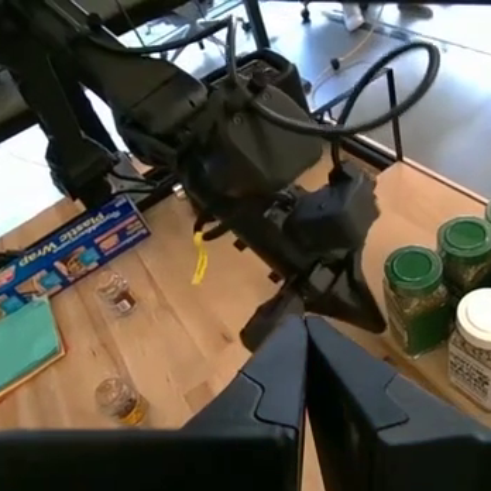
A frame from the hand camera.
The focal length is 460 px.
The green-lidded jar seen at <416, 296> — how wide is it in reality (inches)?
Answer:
1.9 inches
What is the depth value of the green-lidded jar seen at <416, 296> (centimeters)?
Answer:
35.9 centimeters
